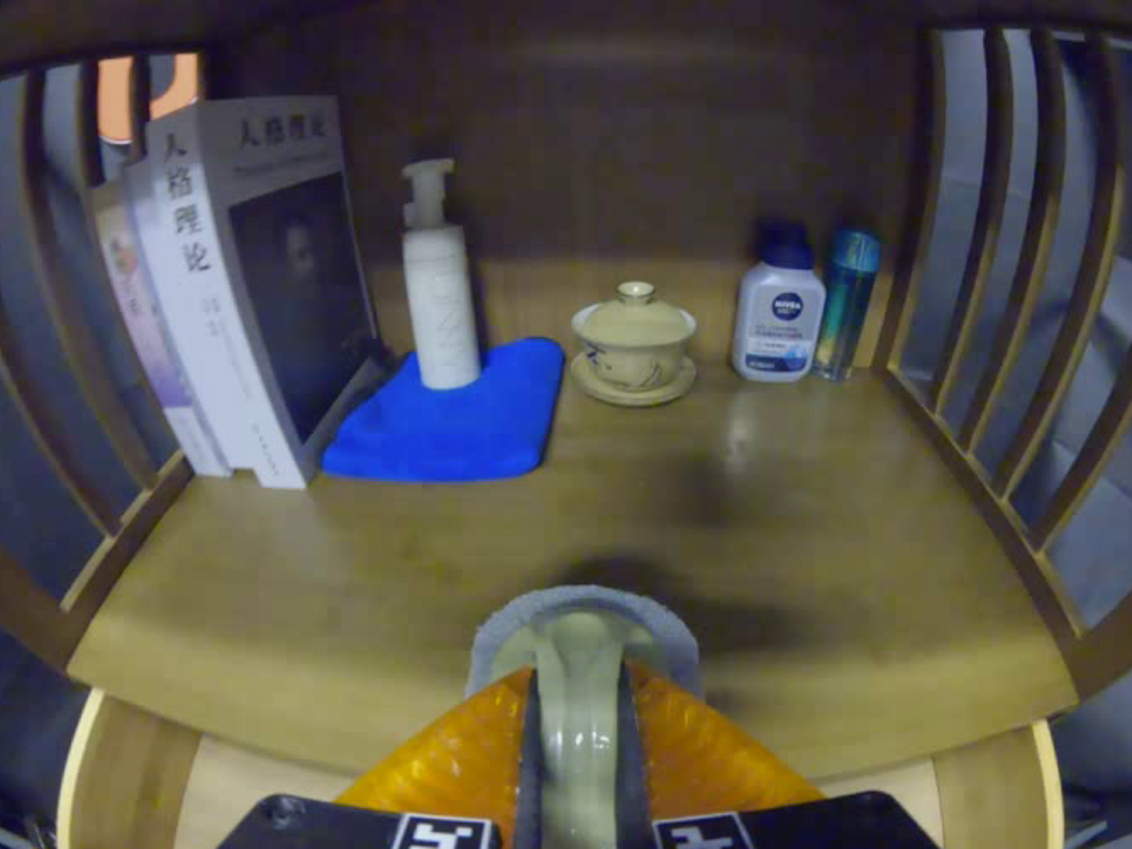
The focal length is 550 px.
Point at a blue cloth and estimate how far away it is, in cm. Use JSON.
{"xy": [461, 432], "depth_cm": 30.6}
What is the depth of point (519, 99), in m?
0.278
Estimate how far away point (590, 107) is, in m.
0.282
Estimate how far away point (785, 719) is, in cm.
17.3
